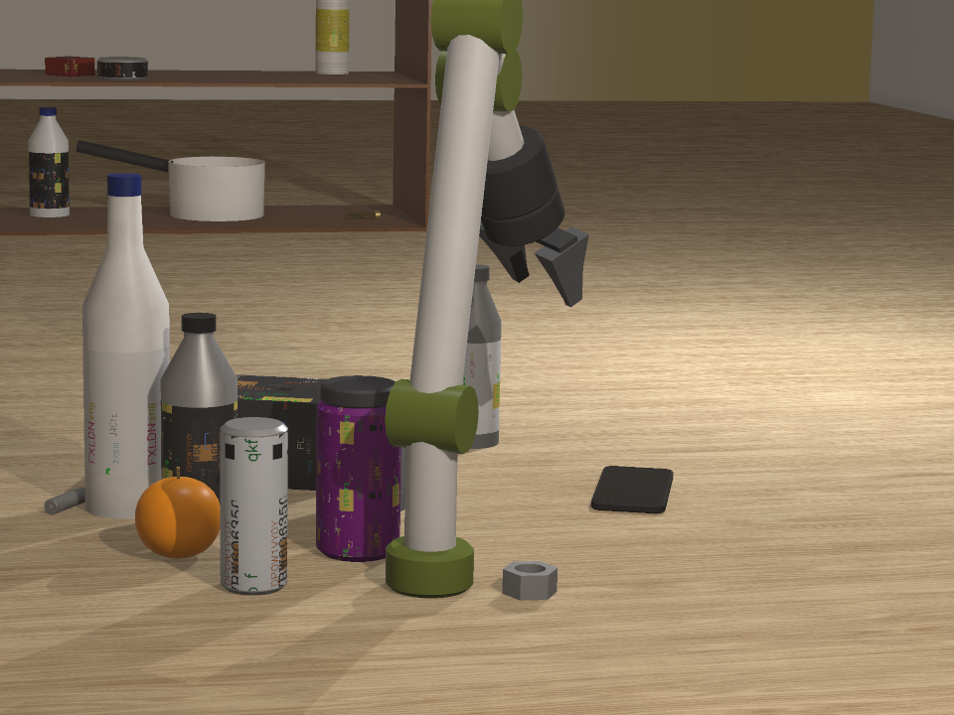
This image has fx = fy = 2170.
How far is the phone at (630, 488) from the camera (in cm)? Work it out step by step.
Physical size ≈ 6.8 cm
Edges: (596, 487), (668, 491)
Size in the image = √((668 - 596)² + (491 - 487)²) = 72 px
Distance = focal length × physical size / size in the image = 2170 × 6.8 / 72 = 204.9 cm
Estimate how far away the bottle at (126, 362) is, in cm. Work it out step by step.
Physical size ≈ 30.4 cm
Edges: (126, 174), (126, 518)
Size in the image = 518 - 174 = 344 px
Distance = focal length × physical size / size in the image = 2170 × 30.4 / 344 = 191.8 cm
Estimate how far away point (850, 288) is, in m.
3.241
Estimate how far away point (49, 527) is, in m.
1.887
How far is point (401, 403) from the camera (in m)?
1.698
